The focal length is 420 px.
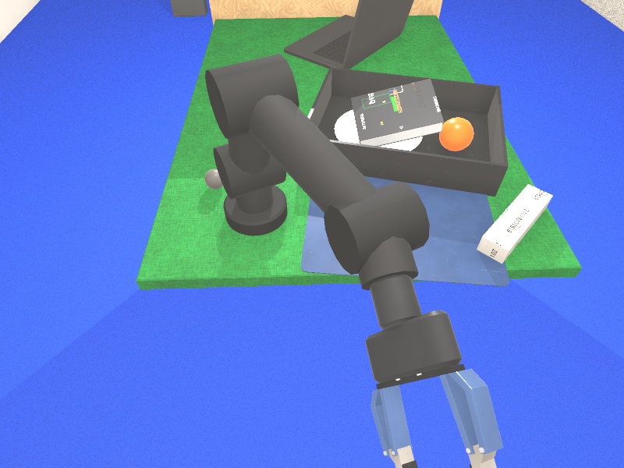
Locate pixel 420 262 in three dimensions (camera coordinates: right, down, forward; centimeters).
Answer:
(18.6, 4.9, 71.8)

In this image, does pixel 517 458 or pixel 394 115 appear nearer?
pixel 394 115

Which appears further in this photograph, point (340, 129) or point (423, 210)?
point (340, 129)

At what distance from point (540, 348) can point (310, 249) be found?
4.131 feet

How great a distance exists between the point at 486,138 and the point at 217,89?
2.222 ft

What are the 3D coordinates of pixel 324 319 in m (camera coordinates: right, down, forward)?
(0.048, 0.337, 1.658)

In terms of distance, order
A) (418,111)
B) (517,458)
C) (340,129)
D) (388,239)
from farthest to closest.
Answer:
(517,458) > (340,129) > (418,111) > (388,239)

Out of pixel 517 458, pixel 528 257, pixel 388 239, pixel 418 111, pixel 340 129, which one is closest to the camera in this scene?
pixel 388 239

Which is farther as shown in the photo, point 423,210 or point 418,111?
point 418,111

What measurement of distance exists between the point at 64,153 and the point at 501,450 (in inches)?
100.01

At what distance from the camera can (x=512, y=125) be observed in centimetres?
254.3

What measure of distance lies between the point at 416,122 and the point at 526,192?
0.251 metres

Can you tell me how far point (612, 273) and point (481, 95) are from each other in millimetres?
1302

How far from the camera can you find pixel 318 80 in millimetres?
1138

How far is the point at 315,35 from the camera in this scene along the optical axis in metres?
1.301

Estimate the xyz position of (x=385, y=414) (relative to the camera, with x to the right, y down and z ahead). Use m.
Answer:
(0.083, 0.203, 0.472)

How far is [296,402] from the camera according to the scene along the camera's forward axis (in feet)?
4.736

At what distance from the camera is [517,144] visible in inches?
94.97

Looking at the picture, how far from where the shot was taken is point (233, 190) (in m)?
0.675

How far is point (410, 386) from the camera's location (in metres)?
1.477

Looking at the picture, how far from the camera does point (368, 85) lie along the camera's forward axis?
103.5 cm

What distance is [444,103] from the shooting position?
102.2 cm

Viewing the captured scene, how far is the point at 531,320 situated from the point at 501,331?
141 millimetres
